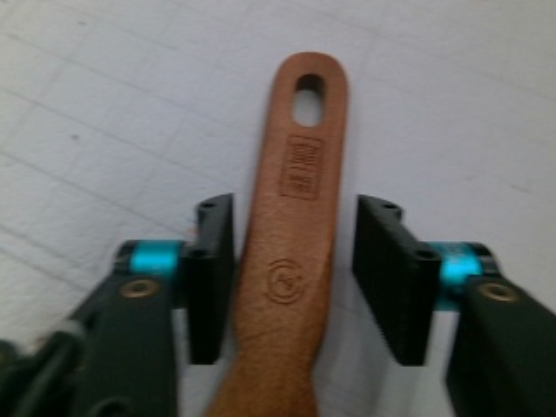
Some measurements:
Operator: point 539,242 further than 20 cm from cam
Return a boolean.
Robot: False
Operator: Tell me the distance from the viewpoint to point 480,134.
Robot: 13.2 cm.
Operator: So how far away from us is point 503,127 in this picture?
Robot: 13.4 cm.
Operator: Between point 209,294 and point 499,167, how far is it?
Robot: 10.7 cm.
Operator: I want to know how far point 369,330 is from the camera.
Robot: 10.7 cm.
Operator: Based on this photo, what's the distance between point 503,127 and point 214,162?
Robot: 10.0 cm.
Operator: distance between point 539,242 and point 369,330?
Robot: 6.2 cm.
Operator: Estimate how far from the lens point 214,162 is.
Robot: 12.0 cm.
